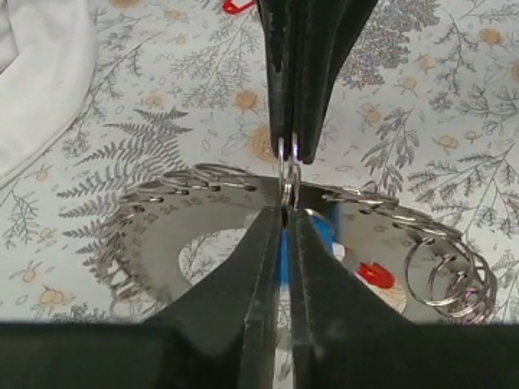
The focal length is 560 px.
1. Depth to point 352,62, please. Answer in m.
Approximately 0.475 metres.
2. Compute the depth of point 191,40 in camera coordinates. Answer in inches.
Approximately 20.6 inches.
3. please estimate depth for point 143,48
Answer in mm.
Approximately 526 millimetres.
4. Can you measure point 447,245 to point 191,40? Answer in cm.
Approximately 40.9 centimetres.
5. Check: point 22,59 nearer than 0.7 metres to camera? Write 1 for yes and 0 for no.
1
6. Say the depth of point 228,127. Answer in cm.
Approximately 45.3 centimetres.
